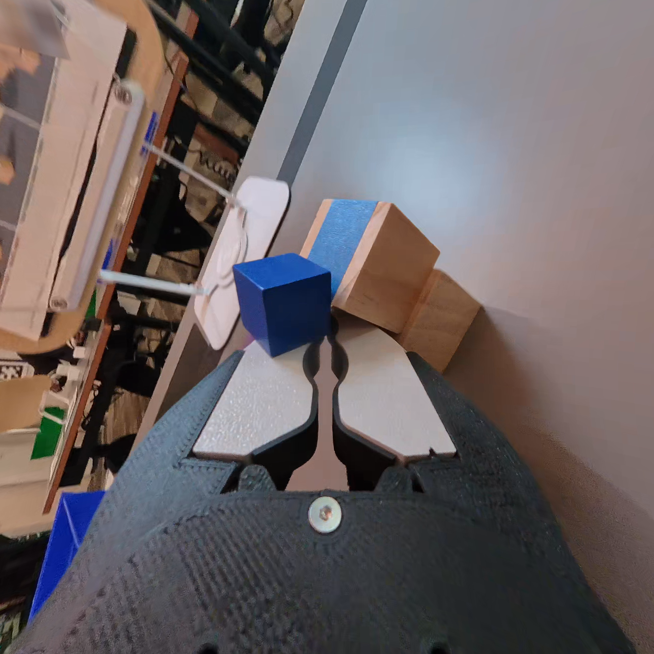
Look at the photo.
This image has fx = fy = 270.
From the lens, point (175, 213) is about 180.7 cm away.
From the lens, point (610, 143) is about 12.4 cm away.
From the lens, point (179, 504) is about 5.4 cm away.
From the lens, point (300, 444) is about 7.0 cm away.
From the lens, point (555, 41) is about 15.0 cm away.
